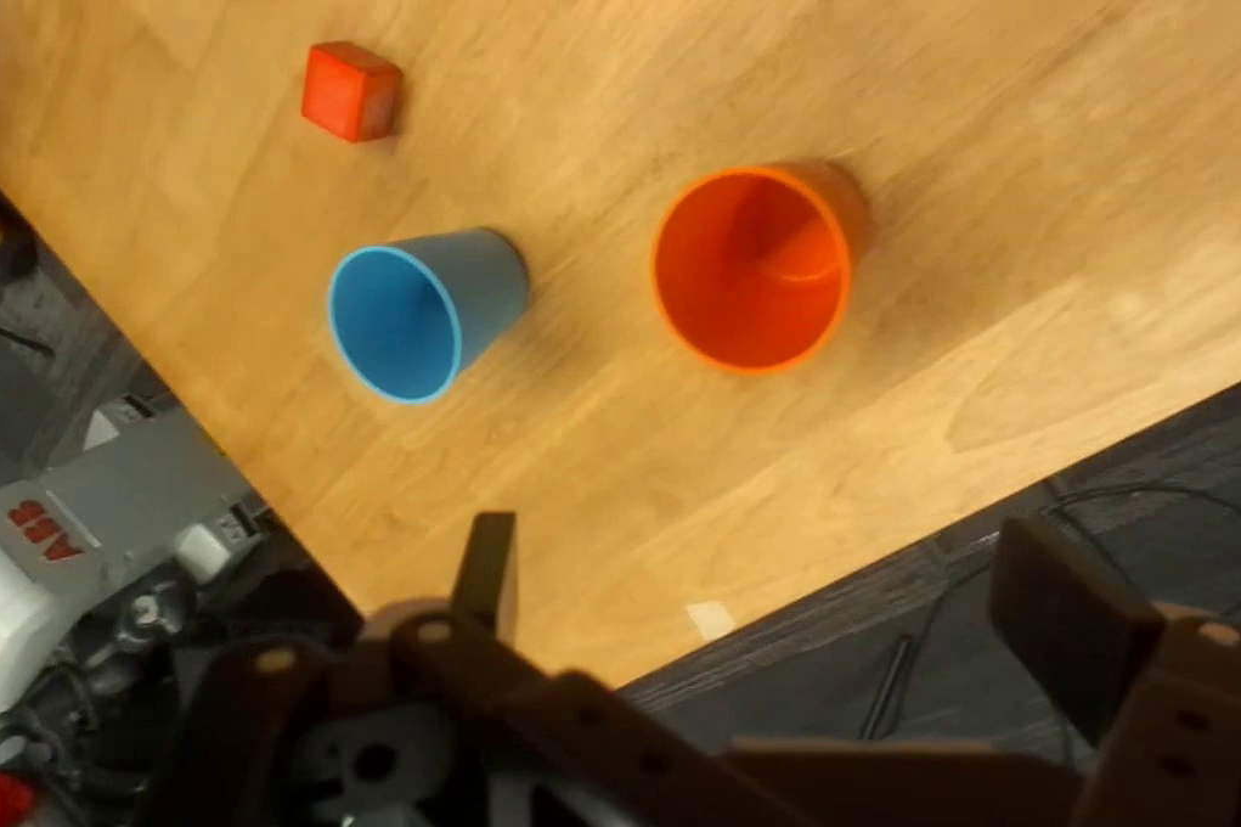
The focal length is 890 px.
### Would the test x > width / 2 evaluate to true for the blue cup located at (394, 293)?
no

### Which side of the blue cup located at (394, 293), left or right in the camera view, faces away from the orange cup located at (761, 235)?
left

### Measuring each object's horizontal distance from the right edge of the image, which is closer, the red block located at (351, 77) or the orange cup located at (761, 235)?
the orange cup

